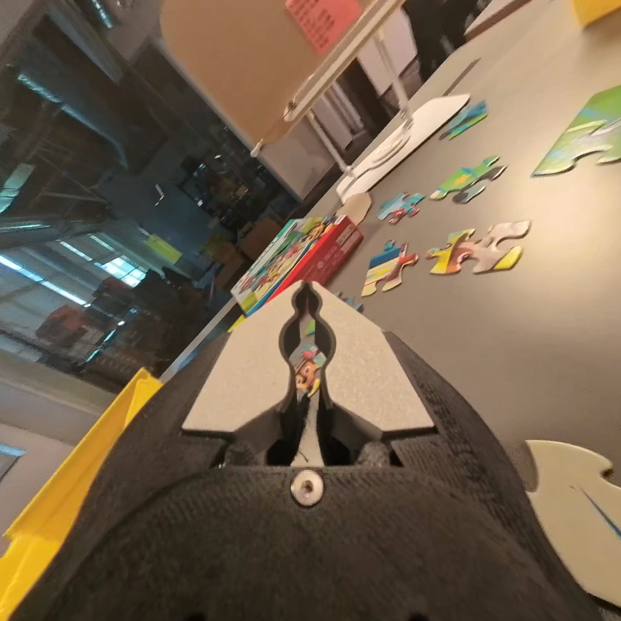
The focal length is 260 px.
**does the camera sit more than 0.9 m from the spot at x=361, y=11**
No

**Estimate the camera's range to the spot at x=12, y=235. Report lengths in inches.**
147.9 in

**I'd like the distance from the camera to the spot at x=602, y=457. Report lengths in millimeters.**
99 mm

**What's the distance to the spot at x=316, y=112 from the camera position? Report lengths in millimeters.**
3616 mm

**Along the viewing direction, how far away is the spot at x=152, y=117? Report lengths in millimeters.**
3610 mm

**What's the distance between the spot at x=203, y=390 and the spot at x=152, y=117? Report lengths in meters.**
4.948 m

